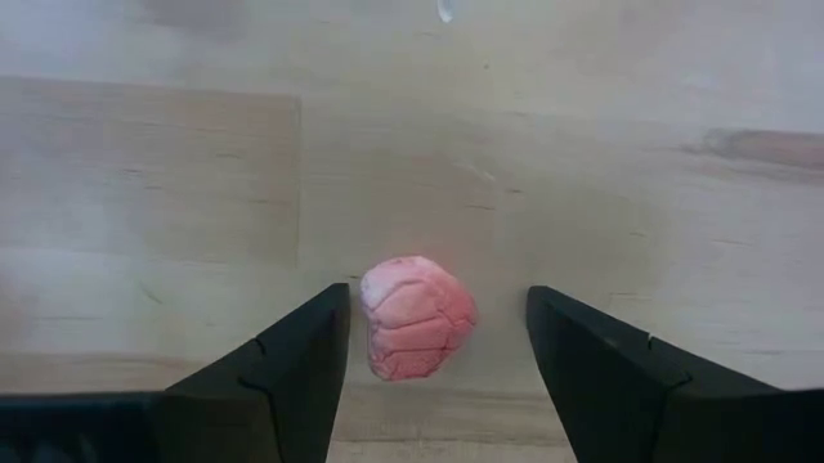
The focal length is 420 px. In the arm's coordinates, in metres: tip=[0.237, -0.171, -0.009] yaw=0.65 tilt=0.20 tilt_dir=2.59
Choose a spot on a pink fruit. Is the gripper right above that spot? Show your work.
Pink fruit: pixel (419, 304)
Going straight down, the gripper lands at: (450, 303)
Gap right in the picture ≈ -0.008 m
Gap up in the picture ≈ 0.003 m
Picture right, in the arm's axes = (cos(yaw), sin(yaw)) = (cos(0.65), sin(0.65)) = (0.796, 0.605)
Picture up, in the arm's axes = (-sin(yaw), cos(yaw)) = (-0.605, 0.796)
Move = gap right · picture right + gap up · picture up = -0.008 · (0.796, 0.605) + 0.003 · (-0.605, 0.796) = (-0.008, -0.002) m
Target = tip + move = (0.237, -0.171) + (-0.008, -0.002) = (0.229, -0.173) m
Length of the move = √((-0.008)² + (-0.002)²) = 0.008 m
Lined up (within 0.02 m)? 0.008 < 0.02, so yes
